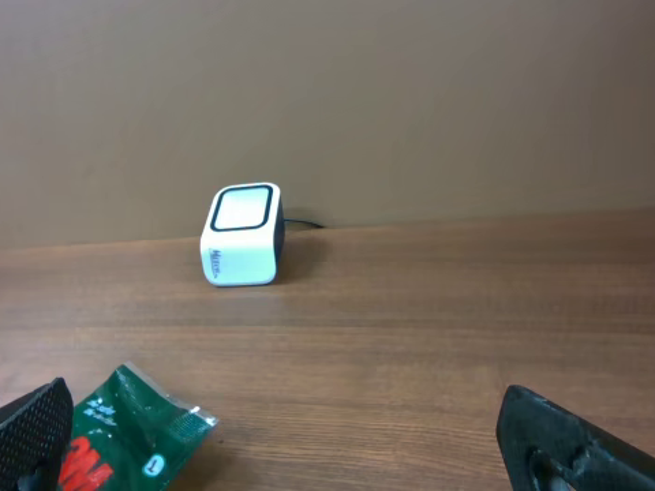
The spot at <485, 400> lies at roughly 0.34 m from the camera.
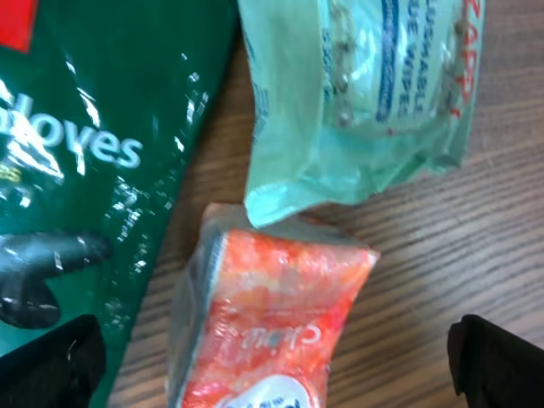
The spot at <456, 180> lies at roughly 0.15 m from the camera.
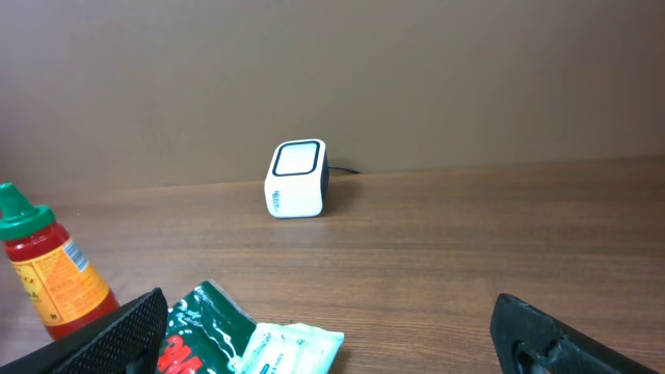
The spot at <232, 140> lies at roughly 0.67 m from the camera.
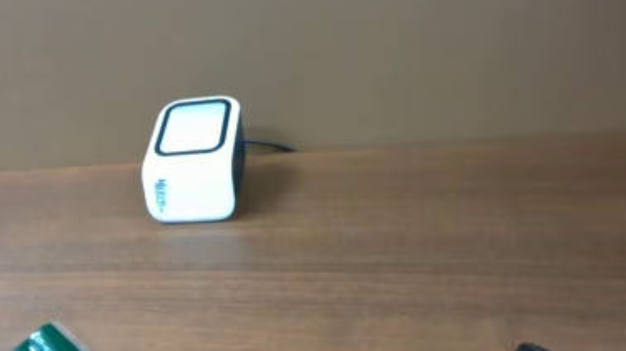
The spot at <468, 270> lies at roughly 0.42 m from the camera.
